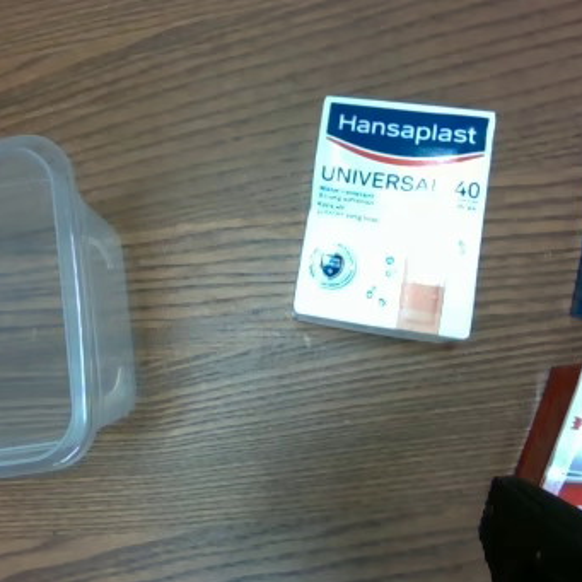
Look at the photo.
(1) Estimate the actual length of the white Hansaplast box at (393, 232). (Unit: cm) No need to be exact.
Solution: close to 11 cm
(2) How wide is the white Hansaplast box at (393, 232), for grasping purposes? (Unit: cm) No need to be exact.
Solution: 8 cm wide.
(3) distance from camera to the white Hansaplast box at (393, 232)? (Unit: cm) No need to be exact.
Solution: It's about 26 cm away.
